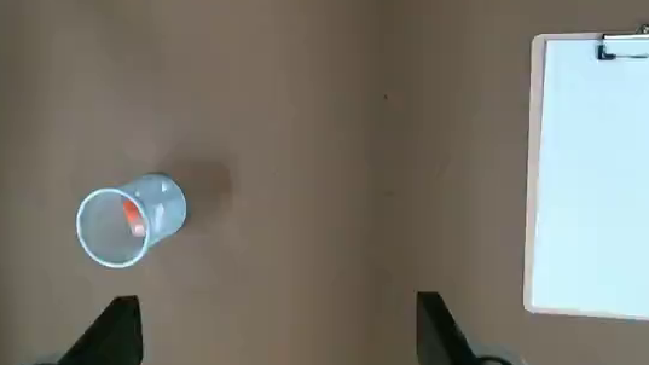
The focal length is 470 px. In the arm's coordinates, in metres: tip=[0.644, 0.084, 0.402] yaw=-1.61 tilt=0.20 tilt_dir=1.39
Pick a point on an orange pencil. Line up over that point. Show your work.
Orange pencil: at (133, 216)
Where the gripper would land: (369, 149)
Error right in the picture ≈ -0.272 m
Error up in the picture ≈ -0.080 m
Picture right, in the arm's axes = (cos(yaw), sin(yaw)) = (cos(-1.61), sin(-1.61)) = (-0.039, -0.999)
Picture up, in the arm's axes = (-sin(yaw), cos(yaw)) = (0.999, -0.039)
Move = error right · picture right + error up · picture up = -0.272 · (-0.039, -0.999) + (-0.080) · (0.999, -0.039) = (-0.069, 0.275) m
Target = tip + move = (0.644, 0.084) + (-0.069, 0.275) = (0.575, 0.359) m
Length of the move = √((-0.069)² + 0.275²) = 0.284 m
Lined up already (within 0.02 m)? 0.284 ≥ 0.02, so no
